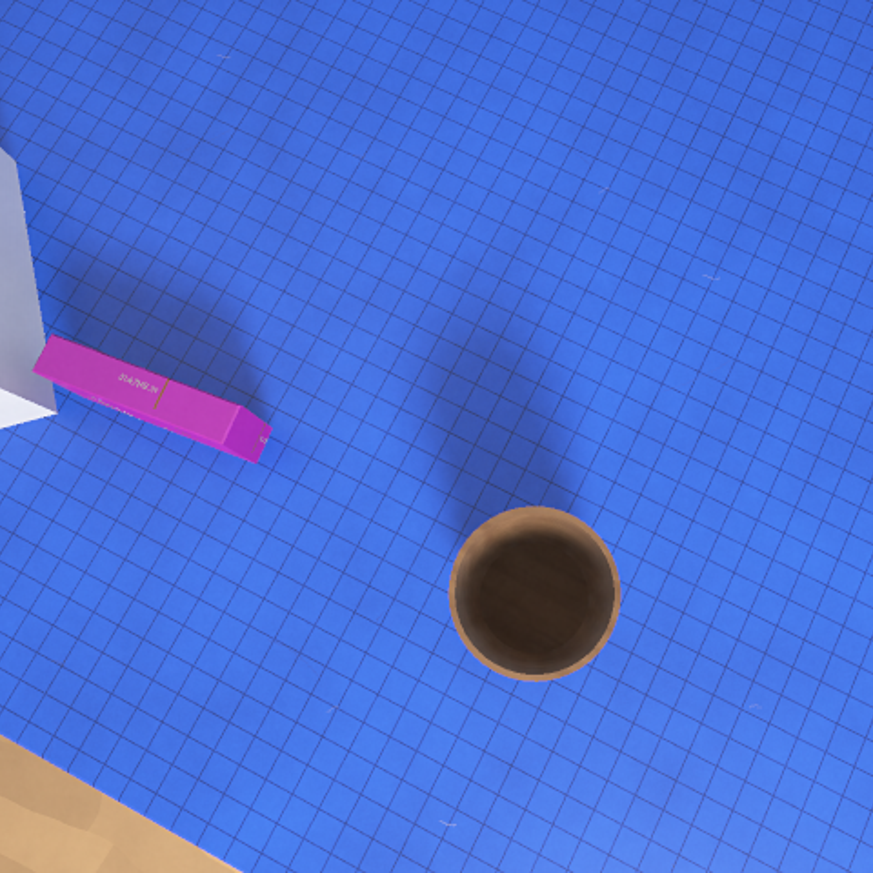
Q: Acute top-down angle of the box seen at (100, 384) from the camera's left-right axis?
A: 22°.
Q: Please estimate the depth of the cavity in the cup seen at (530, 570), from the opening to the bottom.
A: 71 millimetres.
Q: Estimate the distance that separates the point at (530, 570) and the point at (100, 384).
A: 190 millimetres.
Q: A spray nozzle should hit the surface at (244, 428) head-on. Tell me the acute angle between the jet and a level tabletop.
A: 0°.
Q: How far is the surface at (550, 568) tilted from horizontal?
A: 0°.
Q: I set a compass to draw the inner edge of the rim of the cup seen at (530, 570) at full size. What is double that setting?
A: 55 millimetres.
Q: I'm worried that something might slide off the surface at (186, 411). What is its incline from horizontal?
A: 0°.
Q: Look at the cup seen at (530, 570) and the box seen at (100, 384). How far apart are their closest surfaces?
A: 107 millimetres.
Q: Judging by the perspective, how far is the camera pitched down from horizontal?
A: 76°.
